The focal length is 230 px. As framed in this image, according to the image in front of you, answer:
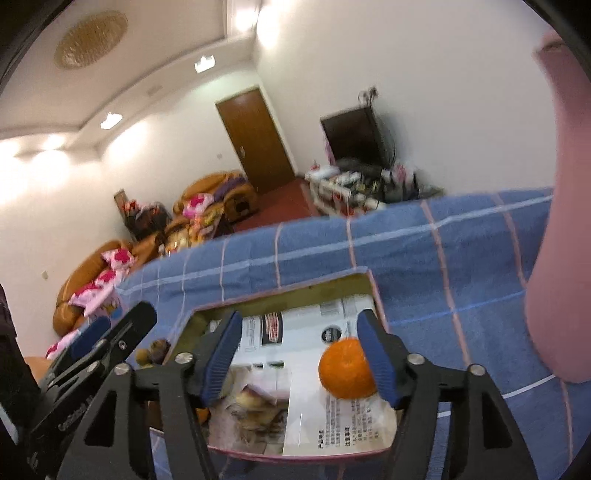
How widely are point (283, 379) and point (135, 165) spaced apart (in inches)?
189.14

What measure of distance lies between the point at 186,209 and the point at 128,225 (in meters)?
1.337

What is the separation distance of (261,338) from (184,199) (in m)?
3.951

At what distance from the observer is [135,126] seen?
3022 millimetres

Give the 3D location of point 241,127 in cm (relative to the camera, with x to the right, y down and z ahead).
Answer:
(-103.9, -236.1, 365.9)

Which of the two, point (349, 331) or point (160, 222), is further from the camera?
point (160, 222)

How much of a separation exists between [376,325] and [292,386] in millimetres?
114

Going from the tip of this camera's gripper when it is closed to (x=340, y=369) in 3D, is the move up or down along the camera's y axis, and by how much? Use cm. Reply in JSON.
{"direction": "down", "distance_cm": 3.8}

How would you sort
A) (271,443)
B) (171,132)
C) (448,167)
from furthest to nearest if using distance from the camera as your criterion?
1. (171,132)
2. (448,167)
3. (271,443)

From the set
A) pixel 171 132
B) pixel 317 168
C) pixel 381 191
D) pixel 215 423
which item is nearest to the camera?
pixel 215 423

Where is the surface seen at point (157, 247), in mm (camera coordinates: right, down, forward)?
(-2075, -94, 2907)

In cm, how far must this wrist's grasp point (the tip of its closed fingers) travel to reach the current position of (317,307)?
9.8

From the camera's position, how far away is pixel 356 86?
128.0 centimetres

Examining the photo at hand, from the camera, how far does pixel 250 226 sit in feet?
9.847

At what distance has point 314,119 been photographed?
7.528ft

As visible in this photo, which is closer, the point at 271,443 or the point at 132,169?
the point at 271,443

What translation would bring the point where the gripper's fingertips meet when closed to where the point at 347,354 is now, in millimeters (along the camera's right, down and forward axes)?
(32, 30, 8)

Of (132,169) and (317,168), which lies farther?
(132,169)

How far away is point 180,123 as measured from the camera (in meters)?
3.305

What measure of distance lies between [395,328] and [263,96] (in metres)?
4.561

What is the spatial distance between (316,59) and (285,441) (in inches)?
90.90

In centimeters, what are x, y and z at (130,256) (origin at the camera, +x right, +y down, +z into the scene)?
(-234.3, 3.6, 255.8)

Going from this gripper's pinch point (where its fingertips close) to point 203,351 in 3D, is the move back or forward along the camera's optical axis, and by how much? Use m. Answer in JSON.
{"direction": "back", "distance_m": 0.052}

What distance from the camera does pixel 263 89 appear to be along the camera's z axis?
3433 millimetres

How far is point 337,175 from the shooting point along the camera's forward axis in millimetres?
1863

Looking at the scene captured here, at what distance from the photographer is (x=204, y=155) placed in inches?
144.91

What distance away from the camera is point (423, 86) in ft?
2.525
